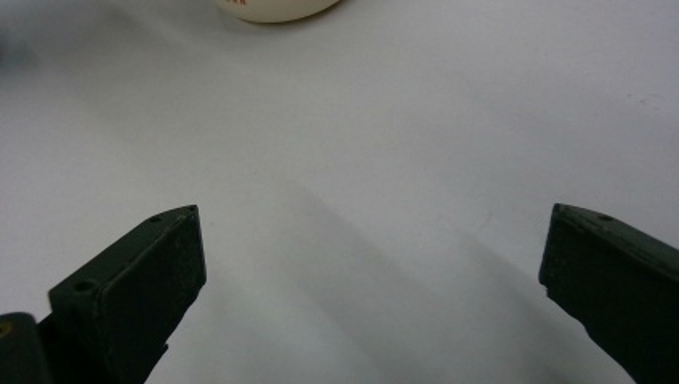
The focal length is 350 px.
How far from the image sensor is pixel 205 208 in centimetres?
14.4

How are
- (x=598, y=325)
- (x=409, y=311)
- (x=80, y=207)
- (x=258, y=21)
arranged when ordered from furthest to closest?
(x=258, y=21)
(x=80, y=207)
(x=409, y=311)
(x=598, y=325)

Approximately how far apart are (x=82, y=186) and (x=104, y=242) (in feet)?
0.117

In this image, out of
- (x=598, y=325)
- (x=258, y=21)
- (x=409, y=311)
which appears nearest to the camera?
(x=598, y=325)

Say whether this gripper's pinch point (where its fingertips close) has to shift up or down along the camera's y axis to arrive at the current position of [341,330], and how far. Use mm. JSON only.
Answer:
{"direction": "down", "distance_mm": 37}

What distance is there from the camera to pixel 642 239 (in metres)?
0.065

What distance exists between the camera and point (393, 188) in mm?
136

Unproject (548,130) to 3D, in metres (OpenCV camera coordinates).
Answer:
(0.084, -0.025, 0.138)

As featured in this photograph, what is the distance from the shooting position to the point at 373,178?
0.139 meters

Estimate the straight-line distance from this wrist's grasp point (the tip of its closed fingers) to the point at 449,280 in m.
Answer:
0.036

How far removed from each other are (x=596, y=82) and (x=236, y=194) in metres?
0.158

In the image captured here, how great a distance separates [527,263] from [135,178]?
0.538 feet

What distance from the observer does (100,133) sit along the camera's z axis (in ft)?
0.572

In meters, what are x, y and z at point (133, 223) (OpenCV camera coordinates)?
(-0.086, 0.013, 0.146)

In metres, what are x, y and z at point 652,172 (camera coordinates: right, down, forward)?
(0.113, -0.007, 0.124)

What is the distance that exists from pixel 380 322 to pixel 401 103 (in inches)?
3.67

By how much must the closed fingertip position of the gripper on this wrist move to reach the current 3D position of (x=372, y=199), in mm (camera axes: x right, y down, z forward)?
(4, -6, 23)

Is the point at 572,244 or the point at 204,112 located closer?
the point at 572,244

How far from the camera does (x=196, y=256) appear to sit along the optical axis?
0.087 m

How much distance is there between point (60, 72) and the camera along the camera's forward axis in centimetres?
20.4

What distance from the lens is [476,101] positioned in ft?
0.490

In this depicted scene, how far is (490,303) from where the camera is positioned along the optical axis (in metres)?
0.112

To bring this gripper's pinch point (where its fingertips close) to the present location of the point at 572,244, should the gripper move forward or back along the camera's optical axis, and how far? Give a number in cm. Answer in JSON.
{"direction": "back", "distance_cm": 3.9}

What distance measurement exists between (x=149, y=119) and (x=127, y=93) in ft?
0.090

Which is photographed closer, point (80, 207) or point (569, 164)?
point (569, 164)

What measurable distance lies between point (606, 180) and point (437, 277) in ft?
0.236

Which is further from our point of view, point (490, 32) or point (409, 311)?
point (490, 32)
